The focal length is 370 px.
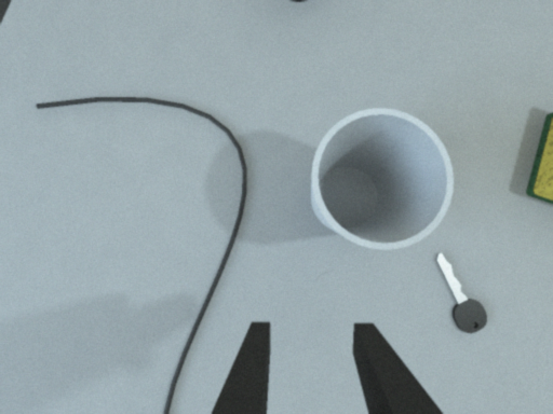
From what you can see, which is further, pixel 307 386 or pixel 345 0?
pixel 345 0

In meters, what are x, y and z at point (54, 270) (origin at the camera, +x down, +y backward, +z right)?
(0.040, -0.231, -0.140)

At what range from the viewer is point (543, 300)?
242mm

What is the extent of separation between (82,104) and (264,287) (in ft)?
0.556

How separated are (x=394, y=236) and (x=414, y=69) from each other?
0.455ft

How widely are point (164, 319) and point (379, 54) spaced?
0.747ft

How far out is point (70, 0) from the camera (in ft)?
0.817

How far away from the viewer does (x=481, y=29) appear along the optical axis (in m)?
0.259

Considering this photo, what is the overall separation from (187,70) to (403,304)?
211mm

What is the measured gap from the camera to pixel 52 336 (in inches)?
8.93

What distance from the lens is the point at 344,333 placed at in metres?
0.234

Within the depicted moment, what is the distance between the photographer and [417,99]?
252 mm

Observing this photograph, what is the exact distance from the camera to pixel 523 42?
0.260m

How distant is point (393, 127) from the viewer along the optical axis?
0.182 m

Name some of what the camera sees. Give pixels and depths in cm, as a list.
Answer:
- key [463, 305]: 23.6 cm
- cup [381, 179]: 23.0 cm

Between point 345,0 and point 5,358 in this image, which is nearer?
point 5,358

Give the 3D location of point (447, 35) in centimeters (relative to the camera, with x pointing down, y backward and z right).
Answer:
(-12.1, -25.8, 12.0)

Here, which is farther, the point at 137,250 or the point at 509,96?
the point at 509,96
